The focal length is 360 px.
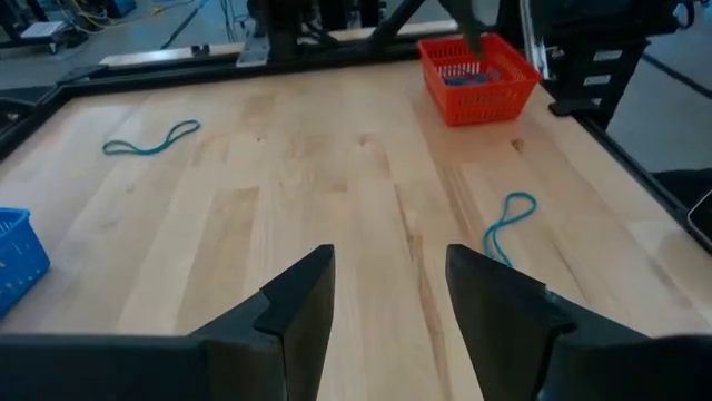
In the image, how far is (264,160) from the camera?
0.415 m

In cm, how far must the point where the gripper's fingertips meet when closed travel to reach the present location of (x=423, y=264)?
19.0

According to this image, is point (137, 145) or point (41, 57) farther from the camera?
point (41, 57)

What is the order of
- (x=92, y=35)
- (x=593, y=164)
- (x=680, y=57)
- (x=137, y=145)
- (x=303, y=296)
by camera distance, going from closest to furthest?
1. (x=303, y=296)
2. (x=593, y=164)
3. (x=137, y=145)
4. (x=680, y=57)
5. (x=92, y=35)

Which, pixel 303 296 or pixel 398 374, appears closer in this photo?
pixel 303 296

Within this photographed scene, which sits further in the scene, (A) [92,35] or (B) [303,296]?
(A) [92,35]

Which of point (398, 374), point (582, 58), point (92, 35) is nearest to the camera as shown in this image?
point (398, 374)

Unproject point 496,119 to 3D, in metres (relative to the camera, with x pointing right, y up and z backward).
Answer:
(0.165, 0.101, -0.430)

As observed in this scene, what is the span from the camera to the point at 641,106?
1.906 metres

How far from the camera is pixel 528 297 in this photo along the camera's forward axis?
7.1 cm

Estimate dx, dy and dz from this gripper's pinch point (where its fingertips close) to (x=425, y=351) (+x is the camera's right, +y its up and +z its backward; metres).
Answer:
(0.035, -0.079, -0.131)

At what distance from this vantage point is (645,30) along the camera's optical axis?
57.7 centimetres

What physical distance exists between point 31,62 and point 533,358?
4.470 m

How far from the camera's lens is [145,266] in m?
0.313

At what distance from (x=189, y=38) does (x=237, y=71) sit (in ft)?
10.738

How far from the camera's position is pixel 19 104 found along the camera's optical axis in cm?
50.9

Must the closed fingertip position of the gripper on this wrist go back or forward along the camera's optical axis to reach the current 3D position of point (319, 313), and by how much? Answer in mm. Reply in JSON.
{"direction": "back", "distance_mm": 27}

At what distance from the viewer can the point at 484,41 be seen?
504mm

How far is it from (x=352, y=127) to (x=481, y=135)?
155 mm

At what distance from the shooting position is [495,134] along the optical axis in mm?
419

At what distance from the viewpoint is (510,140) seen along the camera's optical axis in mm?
407

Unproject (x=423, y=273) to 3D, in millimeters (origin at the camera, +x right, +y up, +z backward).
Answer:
(51, -55, -286)

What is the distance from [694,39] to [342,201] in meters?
3.269

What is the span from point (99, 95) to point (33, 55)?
396.0 centimetres

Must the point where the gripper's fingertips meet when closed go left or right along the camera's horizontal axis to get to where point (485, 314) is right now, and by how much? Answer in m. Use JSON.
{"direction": "right", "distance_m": 0.018}

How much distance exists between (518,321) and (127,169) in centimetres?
47.2

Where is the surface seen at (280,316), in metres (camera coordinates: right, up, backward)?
(-0.014, -0.020, -0.063)
